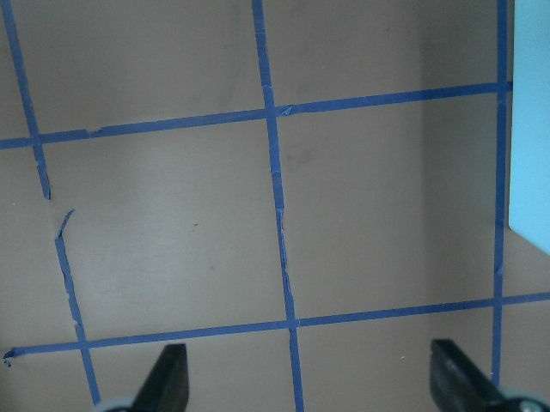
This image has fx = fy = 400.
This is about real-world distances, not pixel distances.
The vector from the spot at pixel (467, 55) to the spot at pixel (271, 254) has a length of 29 cm.
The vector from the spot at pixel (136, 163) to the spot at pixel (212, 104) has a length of 10 cm.
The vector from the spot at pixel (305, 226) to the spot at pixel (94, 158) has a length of 24 cm.
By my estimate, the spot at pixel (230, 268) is 45 cm from the camera.
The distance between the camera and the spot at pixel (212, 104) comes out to 41 cm.
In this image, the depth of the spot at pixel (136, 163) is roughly 42 cm.
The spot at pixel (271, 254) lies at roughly 45 cm from the camera.
